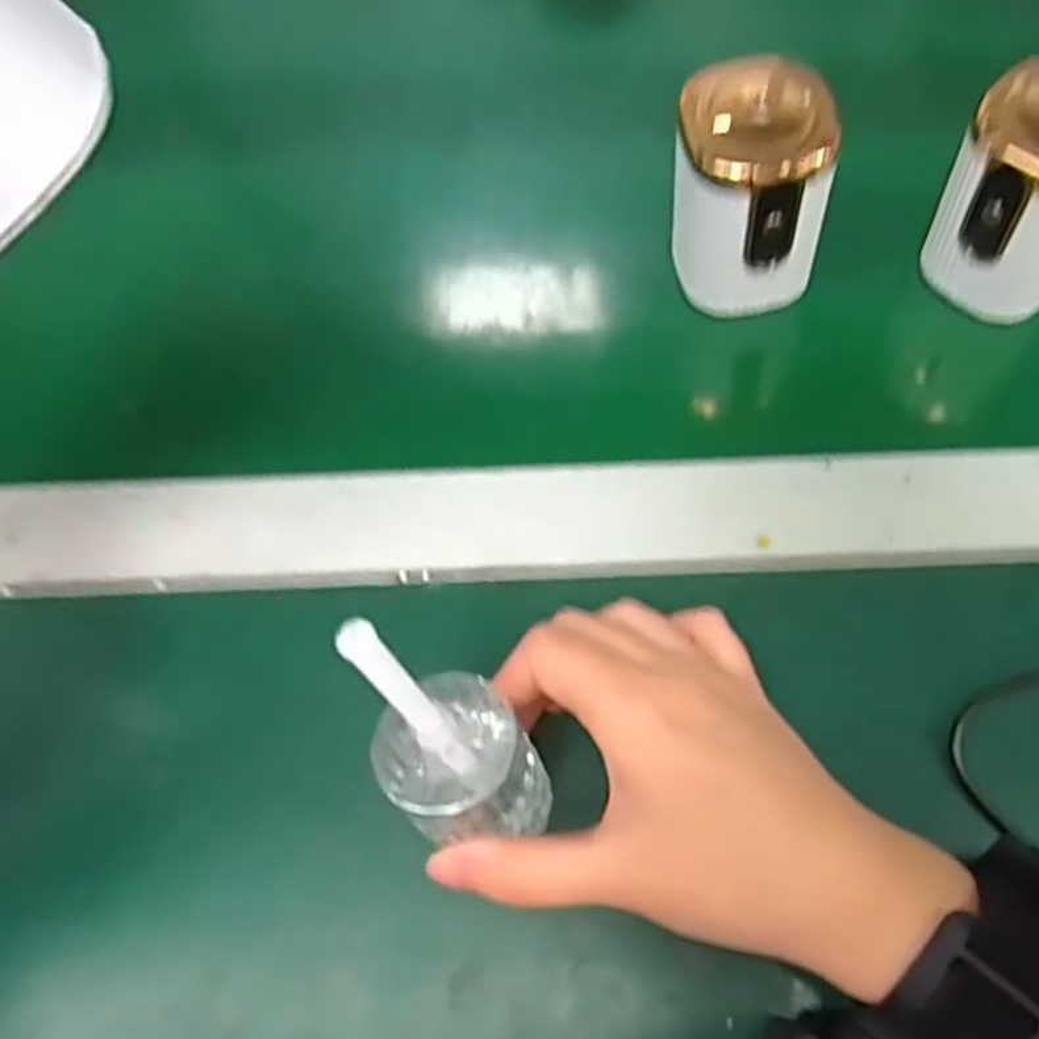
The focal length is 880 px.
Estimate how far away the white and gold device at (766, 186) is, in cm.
33.0
